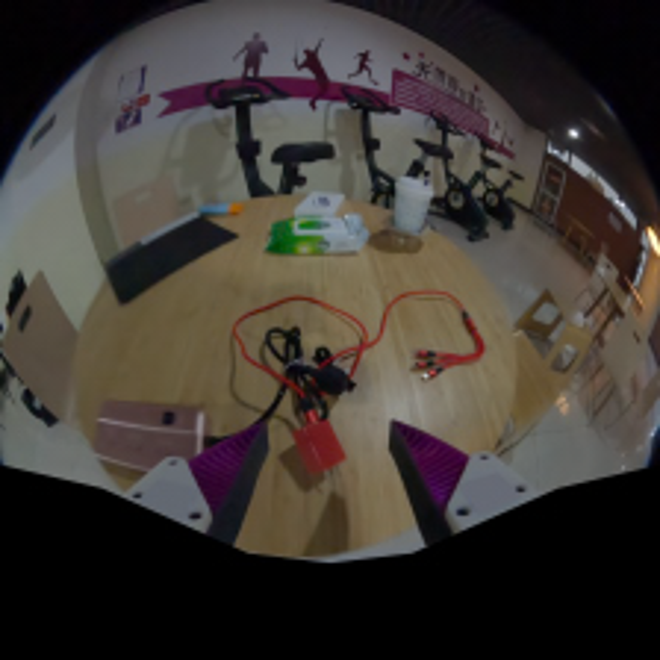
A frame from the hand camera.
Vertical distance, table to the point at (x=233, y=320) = 0.0 inches.
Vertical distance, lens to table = 10.8 inches.
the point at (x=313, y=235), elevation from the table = 1.5 inches.
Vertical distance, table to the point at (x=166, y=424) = 1.2 inches.
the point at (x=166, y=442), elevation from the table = 1.2 inches.
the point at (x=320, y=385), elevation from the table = 0.8 inches.
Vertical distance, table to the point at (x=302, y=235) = 1.4 inches.
